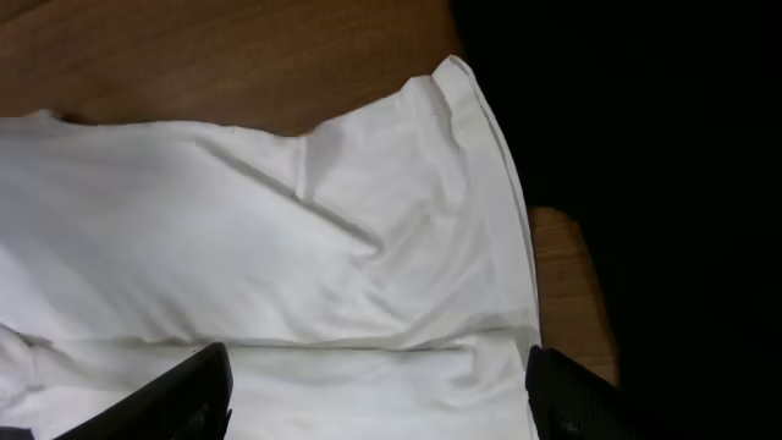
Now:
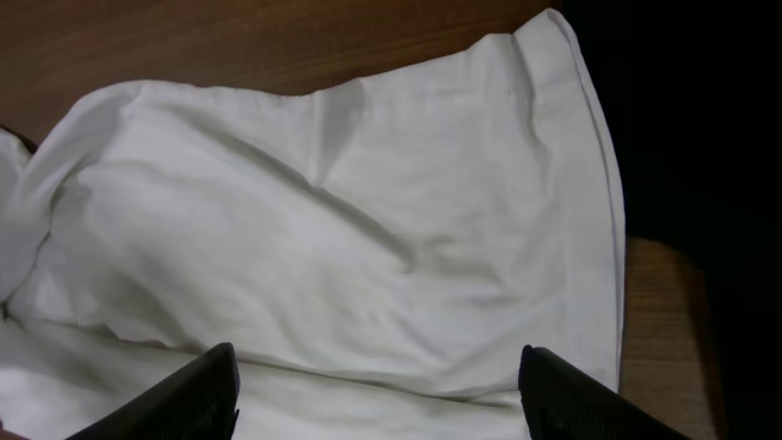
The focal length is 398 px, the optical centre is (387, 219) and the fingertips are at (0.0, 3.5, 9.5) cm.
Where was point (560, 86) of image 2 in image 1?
[466, 106]
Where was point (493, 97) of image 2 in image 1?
[421, 120]
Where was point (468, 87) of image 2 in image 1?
[404, 116]
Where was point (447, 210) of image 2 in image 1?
[402, 207]
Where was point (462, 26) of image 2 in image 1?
[397, 71]
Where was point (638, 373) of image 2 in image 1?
[551, 310]
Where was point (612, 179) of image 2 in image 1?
[509, 164]
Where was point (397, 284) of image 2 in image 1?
[370, 268]
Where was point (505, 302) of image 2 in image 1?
[448, 269]
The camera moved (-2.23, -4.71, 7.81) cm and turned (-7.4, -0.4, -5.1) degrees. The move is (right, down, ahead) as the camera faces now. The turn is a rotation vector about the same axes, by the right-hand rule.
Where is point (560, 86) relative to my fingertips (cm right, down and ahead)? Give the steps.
Match in image 1: (466, 106)
Lens distortion: small
Corrected for the turn = (466, 106) rotated by (7.4, 0.4, 5.1) degrees = (485, 56)
Disparity in x = 485 - 560 = -75 px
Pixels from centre = 485 - 387 = 98 px
Depth = (focal length * move right - pixels from centre * move ahead) / disparity = (398 * (-2.23) - 98 * 7.81) / (-75) = (-887.54 - 765.38) / (-75) = -1652.92 / (-75) = 22.0 cm
Right of the camera = (x - centre x) * depth / focal length = (560 - 387) * 22.0 / 398 = 9.6 cm
Down from the camera = (y - centre y) * depth / focal length = (86 - 219) * 22.0 / 398 = -7.4 cm
From the fingertips = (right, down, depth) - fingertips = (9.6, -7.4, 22.0) - (0.0, 3.5, 9.5) = (9.6, -10.9, 12.5) cm
If I closed now, would that point be between the fingertips? no
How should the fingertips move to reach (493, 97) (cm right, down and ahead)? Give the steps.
Match in image 1: (421, 120)
Lens distortion: small
Corrected for the turn = (421, 120) rotated by (7.4, 0.4, 5.1) degrees = (437, 67)
Disparity in x = 437 - 493 = -56 px
Pixels from centre = 437 - 387 = 50 px
Depth = (focal length * move right - pixels from centre * move ahead) / disparity = (398 * (-2.23) - 50 * 7.81) / (-56) = (-887.54 - 390.5) / (-56) = -1278.04 / (-56) = 22.8 cm
Right of the camera = (x - centre x) * depth / focal length = (493 - 387) * 22.8 / 398 = 6.1 cm
Down from the camera = (y - centre y) * depth / focal length = (97 - 219) * 22.8 / 398 = -7.0 cm
From the fingertips = (right, down, depth) - fingertips = (6.1, -7.0, 22.8) - (0.0, 3.5, 9.5) = (6.1, -10.5, 13.3) cm
If I closed now, would that point be between the fingertips? no
